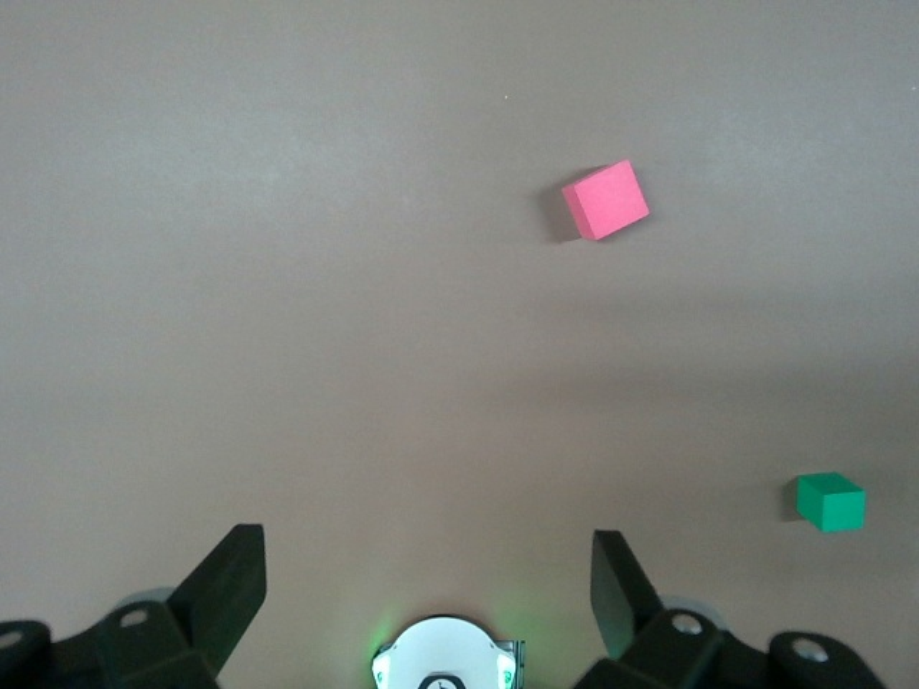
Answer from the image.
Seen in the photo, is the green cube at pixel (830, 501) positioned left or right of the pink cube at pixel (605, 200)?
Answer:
right
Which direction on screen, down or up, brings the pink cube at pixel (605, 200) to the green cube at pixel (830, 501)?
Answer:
down
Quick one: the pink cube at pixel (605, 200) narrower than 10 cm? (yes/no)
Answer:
yes
